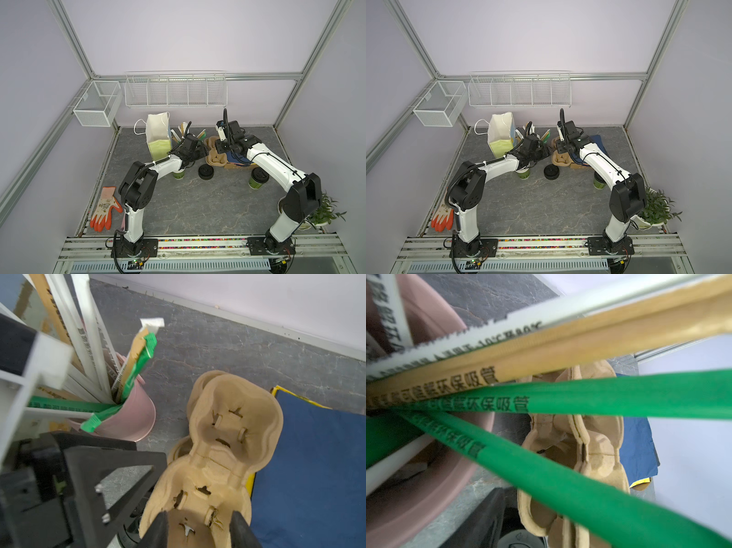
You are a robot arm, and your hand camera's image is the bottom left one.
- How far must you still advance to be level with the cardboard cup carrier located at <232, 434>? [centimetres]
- Roughly 15.3 cm.
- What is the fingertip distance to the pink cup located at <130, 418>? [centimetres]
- Roughly 16.7 cm.
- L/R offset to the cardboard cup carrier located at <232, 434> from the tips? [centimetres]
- Right by 5.1 cm.
